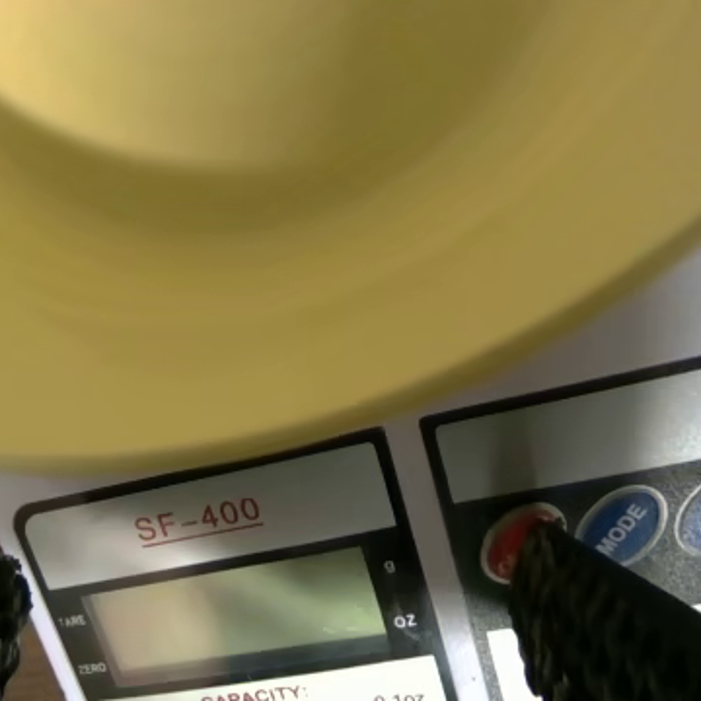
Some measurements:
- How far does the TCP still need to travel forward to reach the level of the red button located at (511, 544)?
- Around 6 mm forward.
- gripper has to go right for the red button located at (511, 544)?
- yes
